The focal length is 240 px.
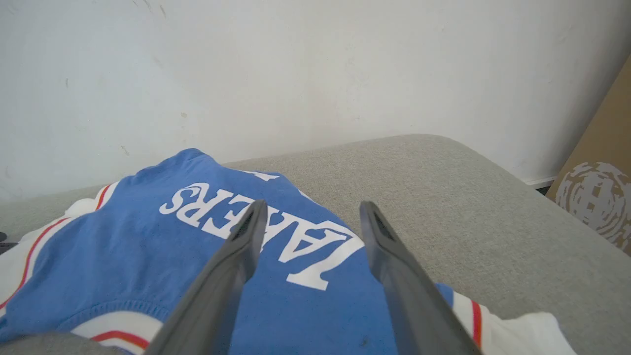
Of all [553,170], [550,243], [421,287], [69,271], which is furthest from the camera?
[553,170]

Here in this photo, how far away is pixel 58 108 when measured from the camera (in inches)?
14.78

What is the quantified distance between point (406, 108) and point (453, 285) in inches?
15.18

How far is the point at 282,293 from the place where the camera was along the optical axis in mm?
141

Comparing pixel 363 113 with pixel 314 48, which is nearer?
pixel 314 48

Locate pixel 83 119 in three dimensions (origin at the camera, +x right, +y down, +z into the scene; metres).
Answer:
(-0.379, -0.096, 0.392)

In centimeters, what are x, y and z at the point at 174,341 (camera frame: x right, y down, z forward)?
(-3.1, 3.7, 5.4)

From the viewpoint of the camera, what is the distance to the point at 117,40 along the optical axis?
0.339 meters

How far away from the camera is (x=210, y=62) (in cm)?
37.6

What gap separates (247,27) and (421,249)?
1.224ft

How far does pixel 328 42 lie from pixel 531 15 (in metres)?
0.379

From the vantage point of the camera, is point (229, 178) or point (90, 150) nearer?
point (229, 178)

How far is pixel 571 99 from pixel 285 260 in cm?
76.8

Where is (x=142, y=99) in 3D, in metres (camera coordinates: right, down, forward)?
(-0.275, -0.126, 0.390)

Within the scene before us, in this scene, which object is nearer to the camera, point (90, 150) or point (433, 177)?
point (433, 177)

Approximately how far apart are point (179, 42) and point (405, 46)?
14.23 inches

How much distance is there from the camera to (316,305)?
13.3cm

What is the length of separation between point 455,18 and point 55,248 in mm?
584

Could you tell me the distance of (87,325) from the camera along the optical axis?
0.137 meters

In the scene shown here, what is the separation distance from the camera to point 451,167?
0.309 m

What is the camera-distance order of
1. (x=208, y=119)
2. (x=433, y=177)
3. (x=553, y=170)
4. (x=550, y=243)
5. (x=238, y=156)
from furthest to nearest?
1. (x=553, y=170)
2. (x=238, y=156)
3. (x=208, y=119)
4. (x=433, y=177)
5. (x=550, y=243)

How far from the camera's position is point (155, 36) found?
344 mm

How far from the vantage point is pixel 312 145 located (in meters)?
0.491
